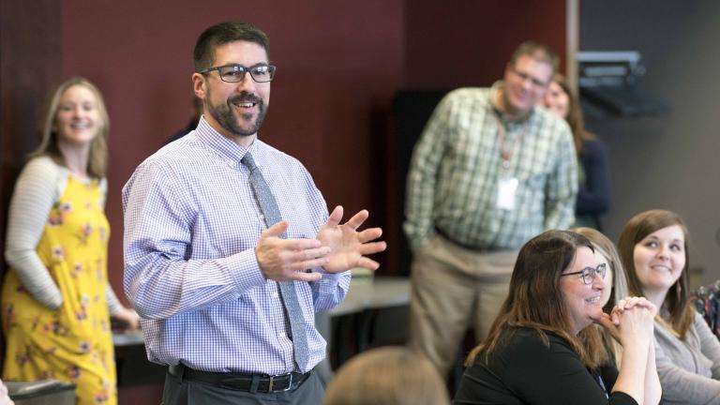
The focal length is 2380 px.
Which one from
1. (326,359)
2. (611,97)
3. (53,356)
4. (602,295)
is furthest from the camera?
(611,97)

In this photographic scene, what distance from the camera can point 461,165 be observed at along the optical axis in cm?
1034

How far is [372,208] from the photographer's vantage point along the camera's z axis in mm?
13687

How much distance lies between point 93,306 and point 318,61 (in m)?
3.69

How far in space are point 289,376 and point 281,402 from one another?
0.21 ft

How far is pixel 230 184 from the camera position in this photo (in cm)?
547

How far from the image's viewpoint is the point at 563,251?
610cm

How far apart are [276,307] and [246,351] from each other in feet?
0.55

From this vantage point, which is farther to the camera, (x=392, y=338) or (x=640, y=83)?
(x=640, y=83)

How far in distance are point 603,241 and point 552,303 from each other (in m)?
0.78

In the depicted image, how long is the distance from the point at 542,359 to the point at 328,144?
7275mm

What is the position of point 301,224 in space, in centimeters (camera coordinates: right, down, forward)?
(-14, 5, 573)

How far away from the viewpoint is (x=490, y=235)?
10297 millimetres

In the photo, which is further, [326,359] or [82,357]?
[326,359]

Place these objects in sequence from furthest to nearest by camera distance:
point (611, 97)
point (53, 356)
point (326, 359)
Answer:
point (611, 97)
point (326, 359)
point (53, 356)

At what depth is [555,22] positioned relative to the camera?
47.3ft

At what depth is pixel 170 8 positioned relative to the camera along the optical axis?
1120 cm

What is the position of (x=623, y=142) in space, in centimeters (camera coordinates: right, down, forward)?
(174, -40, 1570)

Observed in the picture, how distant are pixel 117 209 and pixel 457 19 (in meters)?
4.19

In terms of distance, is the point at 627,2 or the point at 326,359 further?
the point at 627,2

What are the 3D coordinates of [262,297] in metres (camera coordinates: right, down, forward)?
(-0.22, 0.22, 5.39)

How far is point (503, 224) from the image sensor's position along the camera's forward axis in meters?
10.3

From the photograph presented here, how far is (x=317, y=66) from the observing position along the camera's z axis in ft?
42.1
